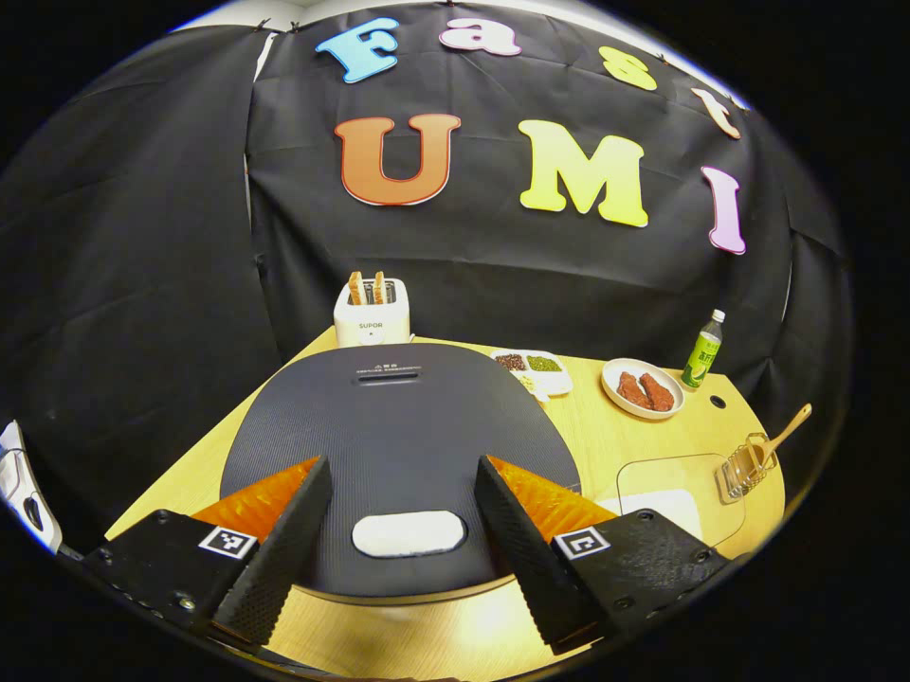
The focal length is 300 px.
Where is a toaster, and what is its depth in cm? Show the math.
Pixel: (372, 325)
Edge pixels: (334, 315), (409, 310)
Size in the image = √((409 - 334)² + (315 - 310)²) = 75 px
Real size ≈ 11.8 cm
Distance = focal length · real size / size in the image = 300 · 11.8 / 75 = 47.2 cm
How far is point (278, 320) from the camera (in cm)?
84.6
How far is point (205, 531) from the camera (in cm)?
6.0
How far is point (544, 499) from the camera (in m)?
0.099
